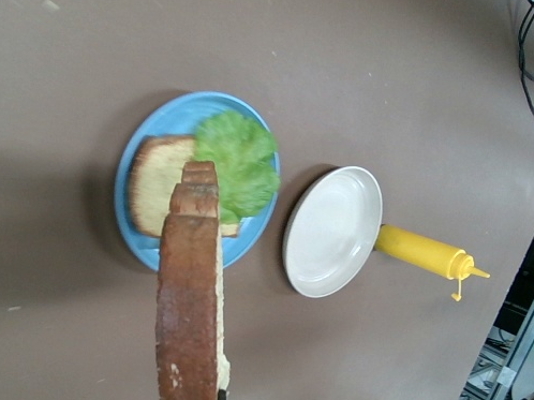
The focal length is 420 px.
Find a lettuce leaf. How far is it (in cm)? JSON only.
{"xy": [232, 139], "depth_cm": 43.6}
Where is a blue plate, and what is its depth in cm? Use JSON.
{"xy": [179, 117], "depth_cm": 41.4}
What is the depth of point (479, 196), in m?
0.910
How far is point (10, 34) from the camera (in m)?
0.318
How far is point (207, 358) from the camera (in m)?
0.121
